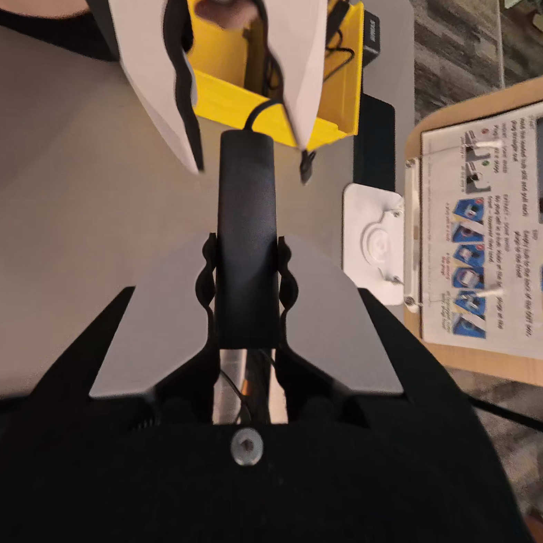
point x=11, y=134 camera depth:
27.9 cm
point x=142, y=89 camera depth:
11.1 cm
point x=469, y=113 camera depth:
36.5 cm
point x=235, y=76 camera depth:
40.9 cm
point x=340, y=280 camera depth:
10.0 cm
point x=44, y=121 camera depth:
29.3 cm
